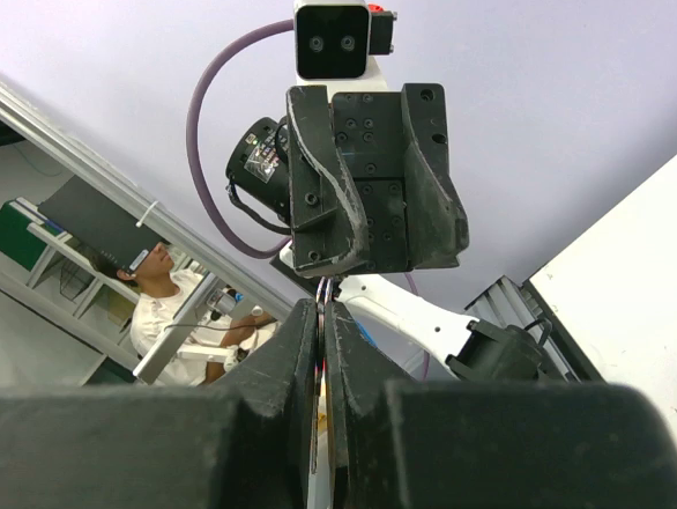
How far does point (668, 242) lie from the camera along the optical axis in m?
0.563

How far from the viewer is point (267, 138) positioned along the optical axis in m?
0.320

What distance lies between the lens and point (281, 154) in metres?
0.317

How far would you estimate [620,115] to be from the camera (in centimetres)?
68.0

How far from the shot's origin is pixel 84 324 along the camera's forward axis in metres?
2.725

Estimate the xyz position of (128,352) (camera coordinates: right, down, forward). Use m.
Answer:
(-1.311, 0.610, 2.804)

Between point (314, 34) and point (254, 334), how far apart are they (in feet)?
4.219

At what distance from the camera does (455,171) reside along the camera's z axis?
2.368ft

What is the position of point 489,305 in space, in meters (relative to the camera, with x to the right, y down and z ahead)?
(0.256, 0.087, 0.776)

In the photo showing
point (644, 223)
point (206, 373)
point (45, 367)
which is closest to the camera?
point (644, 223)

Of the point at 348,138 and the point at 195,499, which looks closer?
the point at 195,499

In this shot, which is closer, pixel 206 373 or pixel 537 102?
pixel 537 102

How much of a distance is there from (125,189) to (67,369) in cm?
247.2

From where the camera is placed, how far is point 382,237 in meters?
0.247

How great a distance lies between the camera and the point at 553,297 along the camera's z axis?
0.664 meters

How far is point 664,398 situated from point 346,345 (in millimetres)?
494

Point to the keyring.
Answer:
[324, 293]

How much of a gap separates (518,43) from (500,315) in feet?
1.336
